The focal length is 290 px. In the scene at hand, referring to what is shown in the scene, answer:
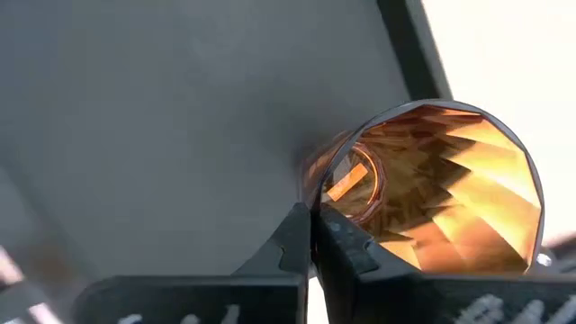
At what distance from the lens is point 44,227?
8.94 inches

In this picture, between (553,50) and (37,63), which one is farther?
(553,50)

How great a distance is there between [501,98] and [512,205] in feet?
0.53

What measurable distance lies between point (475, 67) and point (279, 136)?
16.7 centimetres

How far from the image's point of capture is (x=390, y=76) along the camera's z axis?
8.76 inches

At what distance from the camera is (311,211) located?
0.326 feet

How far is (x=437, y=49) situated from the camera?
0.23 meters

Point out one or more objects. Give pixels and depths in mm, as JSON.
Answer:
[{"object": "amber cup", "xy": [432, 194], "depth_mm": 143}]

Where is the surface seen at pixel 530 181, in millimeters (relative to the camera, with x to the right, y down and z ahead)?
(99, 7, 117)

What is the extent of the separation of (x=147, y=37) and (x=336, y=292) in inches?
8.32

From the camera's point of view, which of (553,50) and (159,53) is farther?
(553,50)

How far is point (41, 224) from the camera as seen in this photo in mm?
226

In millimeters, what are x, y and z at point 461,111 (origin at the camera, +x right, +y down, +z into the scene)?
(73, -22, 121)

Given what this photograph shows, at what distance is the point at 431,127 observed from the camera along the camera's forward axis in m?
0.14

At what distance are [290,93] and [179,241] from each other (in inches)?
5.86

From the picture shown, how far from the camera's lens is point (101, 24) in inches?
8.01

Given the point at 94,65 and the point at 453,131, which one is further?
the point at 94,65

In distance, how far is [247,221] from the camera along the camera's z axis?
23.8 cm
